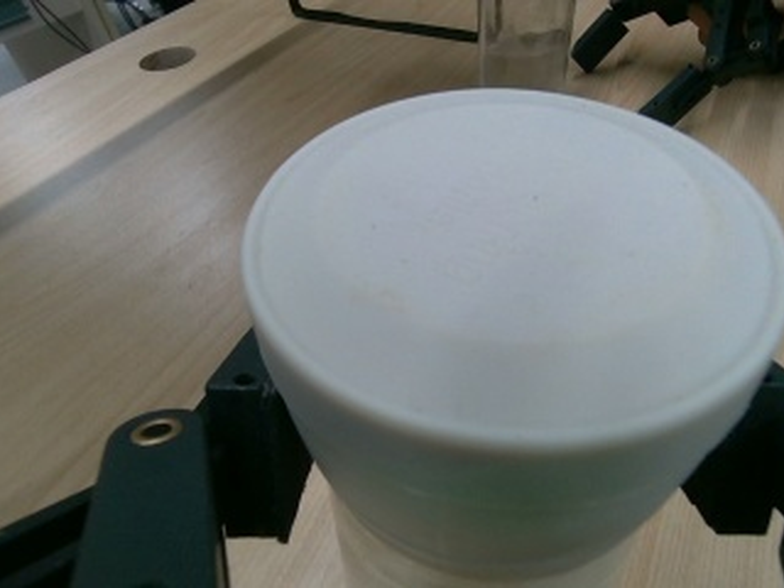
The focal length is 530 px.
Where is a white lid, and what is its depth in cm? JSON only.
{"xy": [515, 268], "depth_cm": 6.3}
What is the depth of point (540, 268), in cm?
6.3
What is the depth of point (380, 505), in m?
0.065
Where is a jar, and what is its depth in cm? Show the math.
Location: (515, 331)
Opposite edges: (258, 338), (780, 338)
Size in pixels = 780 − 258 = 522 px
Actual size ≈ 5.6 cm
Distance from the camera = focal length × actual size ÷ size in pixels = 530 × 5.6 ÷ 522 = 5.7 cm
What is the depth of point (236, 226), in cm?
30.6
